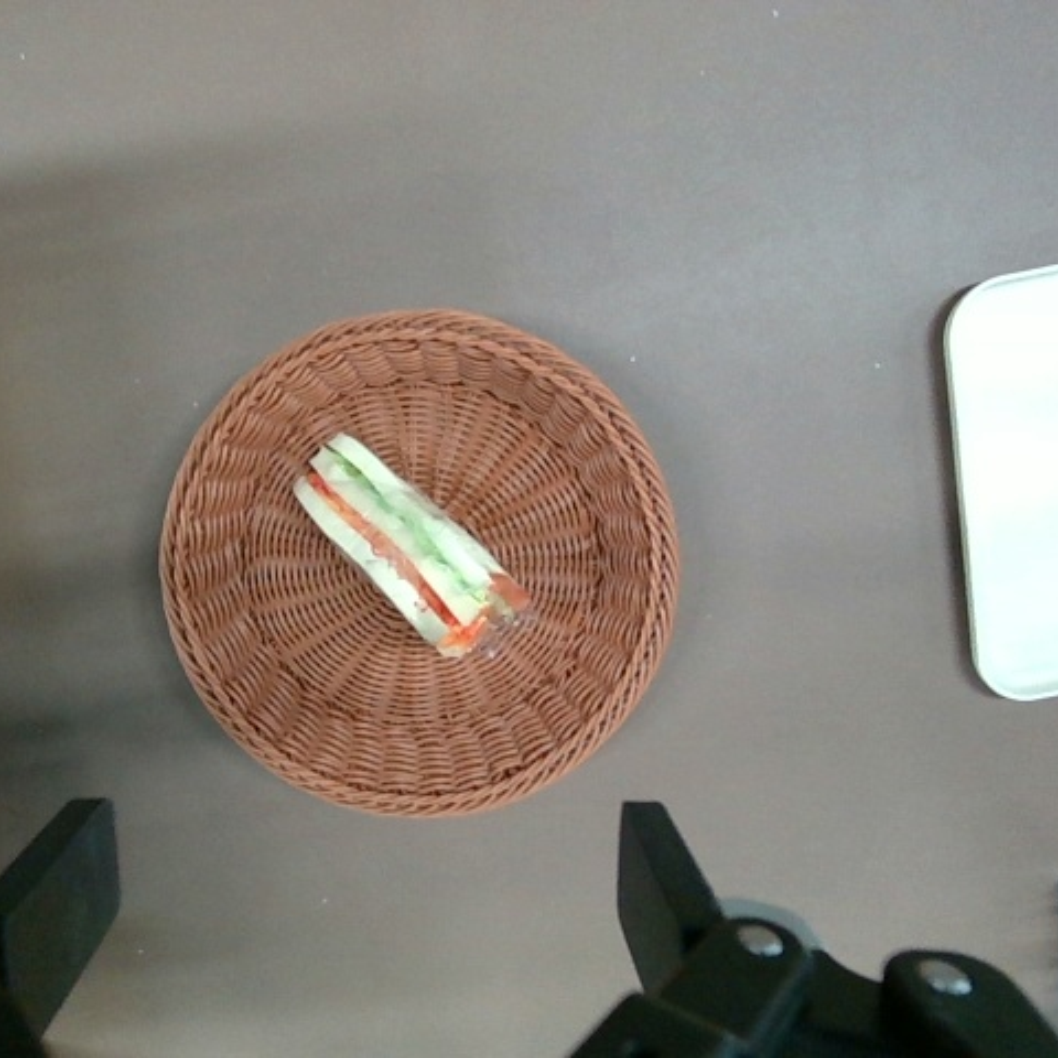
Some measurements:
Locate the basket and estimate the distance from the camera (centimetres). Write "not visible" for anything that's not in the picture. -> column 234, row 662, 51.8cm
